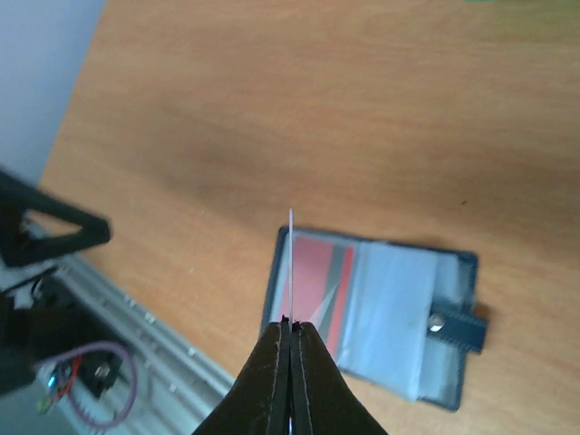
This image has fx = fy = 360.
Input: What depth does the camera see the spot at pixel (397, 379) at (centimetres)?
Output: 22.8
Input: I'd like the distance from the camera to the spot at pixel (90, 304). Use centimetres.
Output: 44.2
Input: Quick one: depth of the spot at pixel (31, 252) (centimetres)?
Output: 21.8
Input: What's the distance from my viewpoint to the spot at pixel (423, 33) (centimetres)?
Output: 28.3
